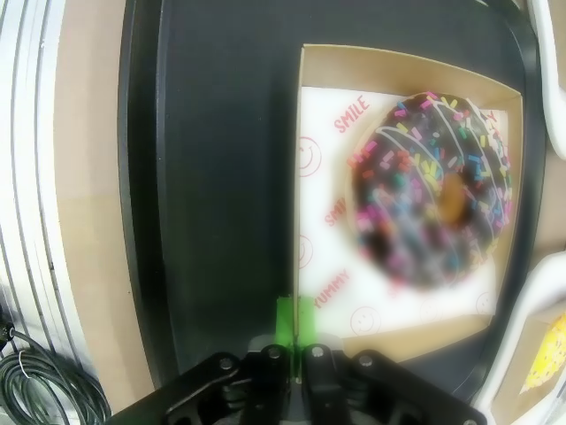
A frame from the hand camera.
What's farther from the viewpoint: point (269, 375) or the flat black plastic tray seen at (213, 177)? For point (269, 375) versus the flat black plastic tray seen at (213, 177), the deeper object is the flat black plastic tray seen at (213, 177).
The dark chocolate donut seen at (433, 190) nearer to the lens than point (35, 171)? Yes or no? Yes.
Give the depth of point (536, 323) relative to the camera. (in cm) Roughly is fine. Measured from the camera, point (536, 323) is 19 cm away.
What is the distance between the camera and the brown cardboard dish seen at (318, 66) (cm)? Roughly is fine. The distance between the lens and the brown cardboard dish seen at (318, 66) is 12 cm.
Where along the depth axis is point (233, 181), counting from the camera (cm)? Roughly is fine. Point (233, 181) has a depth from the camera of 14 cm.
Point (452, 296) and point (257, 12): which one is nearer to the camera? Measured from the camera, the closer of point (452, 296) and point (257, 12) is point (257, 12).
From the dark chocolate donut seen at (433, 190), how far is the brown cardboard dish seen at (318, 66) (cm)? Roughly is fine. The distance separating the dark chocolate donut seen at (433, 190) and the brown cardboard dish seen at (318, 66) is roughly 7 cm.
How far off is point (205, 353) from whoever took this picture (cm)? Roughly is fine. The depth at point (205, 353) is 16 cm.
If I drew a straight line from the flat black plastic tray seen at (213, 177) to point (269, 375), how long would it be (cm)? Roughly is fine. From the flat black plastic tray seen at (213, 177) to point (269, 375) it is 9 cm.
